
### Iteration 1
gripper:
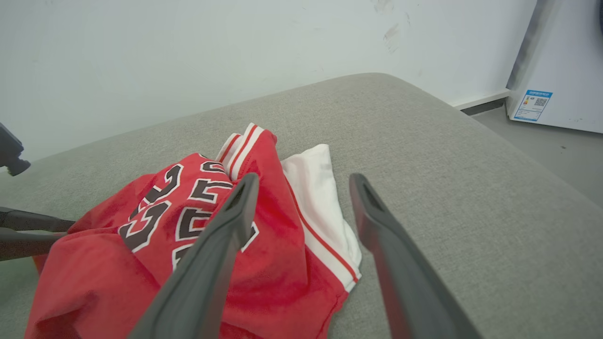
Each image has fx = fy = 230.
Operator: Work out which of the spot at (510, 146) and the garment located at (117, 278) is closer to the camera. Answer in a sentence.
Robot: Between the spot at (510, 146) and the garment located at (117, 278), the one that comes first in depth is the garment located at (117, 278).
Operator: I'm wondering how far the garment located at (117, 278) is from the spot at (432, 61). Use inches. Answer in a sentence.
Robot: Taking depth into account, the spot at (432, 61) and the garment located at (117, 278) are 34.0 in apart.
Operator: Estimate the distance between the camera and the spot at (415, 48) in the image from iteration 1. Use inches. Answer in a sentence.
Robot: The range from the camera to the spot at (415, 48) in the image from iteration 1 is 26.1 in.
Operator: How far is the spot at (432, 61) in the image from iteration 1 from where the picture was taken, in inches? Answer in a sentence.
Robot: Looking through the camera, the spot at (432, 61) in the image from iteration 1 is about 27.5 in away.

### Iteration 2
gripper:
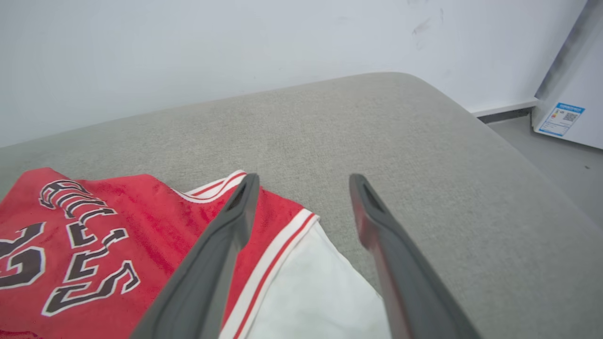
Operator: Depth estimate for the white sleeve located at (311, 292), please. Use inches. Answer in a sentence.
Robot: In camera coordinates, the white sleeve located at (311, 292) has a depth of 7.0 in.
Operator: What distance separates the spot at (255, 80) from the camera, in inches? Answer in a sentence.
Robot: The distance between the lens and the spot at (255, 80) is 23.1 in.
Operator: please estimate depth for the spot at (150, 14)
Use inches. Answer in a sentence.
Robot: The camera's distance to the spot at (150, 14) comes out to 18.2 in.
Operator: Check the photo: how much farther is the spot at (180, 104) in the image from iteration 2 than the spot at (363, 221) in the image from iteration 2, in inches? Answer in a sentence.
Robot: The depth of the spot at (180, 104) in the image from iteration 2 exceeds that of the spot at (363, 221) in the image from iteration 2 by 20.0 in.
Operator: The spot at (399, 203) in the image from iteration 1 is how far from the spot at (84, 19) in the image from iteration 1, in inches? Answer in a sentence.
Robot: The distance of the spot at (84, 19) in the image from iteration 1 from the spot at (399, 203) in the image from iteration 1 is about 27.1 in.

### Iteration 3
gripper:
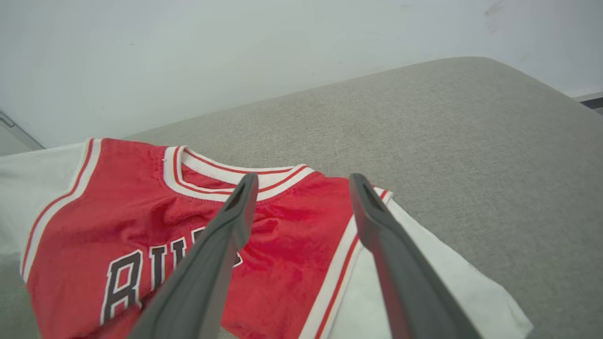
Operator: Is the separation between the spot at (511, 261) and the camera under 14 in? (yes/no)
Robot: yes
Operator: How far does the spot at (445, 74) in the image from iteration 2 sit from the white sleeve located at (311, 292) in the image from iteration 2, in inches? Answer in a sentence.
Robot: In the real scene, the white sleeve located at (311, 292) in the image from iteration 2 and the spot at (445, 74) in the image from iteration 2 are separated by 29.0 in, point to point.
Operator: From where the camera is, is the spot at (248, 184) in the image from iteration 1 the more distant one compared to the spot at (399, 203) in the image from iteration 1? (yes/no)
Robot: no
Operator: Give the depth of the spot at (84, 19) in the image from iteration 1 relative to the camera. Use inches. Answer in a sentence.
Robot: The spot at (84, 19) in the image from iteration 1 sits 17.9 in from the camera.
